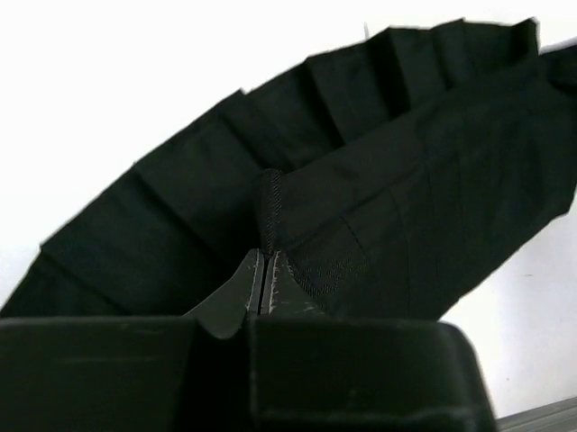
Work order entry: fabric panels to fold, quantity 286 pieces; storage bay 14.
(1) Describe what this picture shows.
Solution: A dark gripper at the bottom of the view is at a piece of black, pleated fabric lying on a white surface.
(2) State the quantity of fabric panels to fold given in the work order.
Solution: The work order lists 286 pieces.
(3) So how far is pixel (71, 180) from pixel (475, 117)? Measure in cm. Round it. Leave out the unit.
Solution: 33
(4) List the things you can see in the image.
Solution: Black pleated fabric, dark gripper, white surface
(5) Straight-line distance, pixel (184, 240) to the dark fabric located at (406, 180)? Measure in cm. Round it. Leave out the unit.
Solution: 18
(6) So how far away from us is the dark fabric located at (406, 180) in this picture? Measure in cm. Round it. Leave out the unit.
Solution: 28
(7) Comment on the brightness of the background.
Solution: Very bright, nearly washed out
